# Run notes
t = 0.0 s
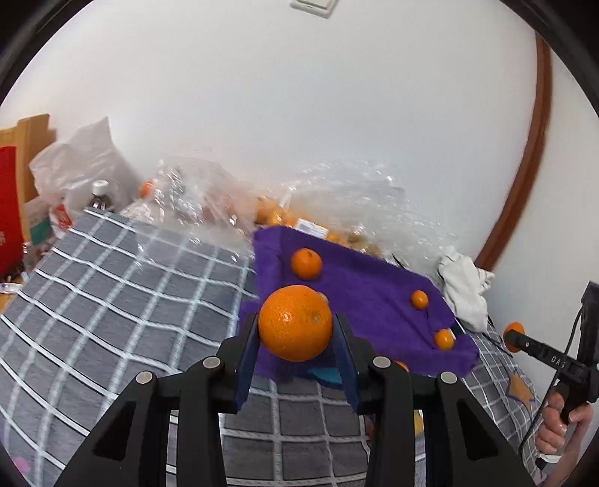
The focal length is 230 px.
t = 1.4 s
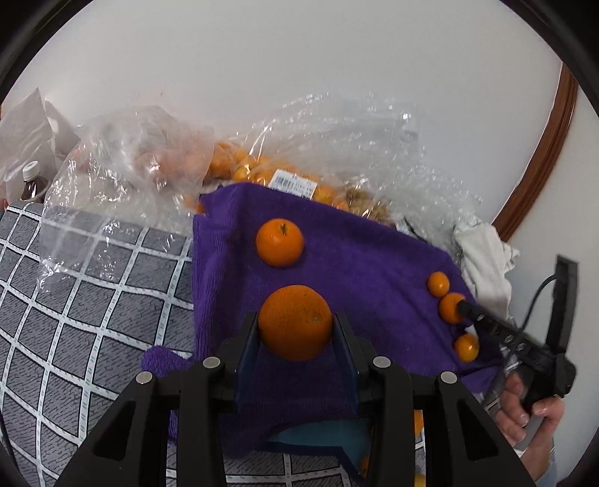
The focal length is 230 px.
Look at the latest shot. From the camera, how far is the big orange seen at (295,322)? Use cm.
Seen from the camera, the big orange seen at (295,322) lies at a depth of 10.5 cm.
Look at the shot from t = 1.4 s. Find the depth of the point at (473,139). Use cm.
From the lens, the point at (473,139) is about 34.1 cm away.
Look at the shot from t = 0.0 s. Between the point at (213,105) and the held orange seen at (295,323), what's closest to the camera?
Between the point at (213,105) and the held orange seen at (295,323), the one that comes first in depth is the held orange seen at (295,323).
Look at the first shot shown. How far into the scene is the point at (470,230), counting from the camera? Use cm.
The depth of the point at (470,230) is 57.9 cm.
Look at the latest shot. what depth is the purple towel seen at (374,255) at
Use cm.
The distance from the camera to the purple towel seen at (374,255) is 27.9 cm.
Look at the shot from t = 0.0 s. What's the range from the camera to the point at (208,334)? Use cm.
Seen from the camera, the point at (208,334) lies at a depth of 19.0 cm.
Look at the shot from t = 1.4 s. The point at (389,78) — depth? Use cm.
The point at (389,78) is at a depth of 27.1 cm.
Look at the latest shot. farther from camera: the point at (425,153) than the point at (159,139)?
Yes.
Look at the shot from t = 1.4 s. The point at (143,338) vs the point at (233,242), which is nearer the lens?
Looking at the point at (143,338) and the point at (233,242), what sits nearer the lens is the point at (143,338).
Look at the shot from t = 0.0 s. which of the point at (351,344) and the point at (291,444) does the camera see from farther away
Between the point at (351,344) and the point at (291,444), the object deeper in the scene is the point at (291,444).
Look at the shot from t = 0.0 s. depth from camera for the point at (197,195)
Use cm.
From the lens, the point at (197,195) is about 30.6 cm away.
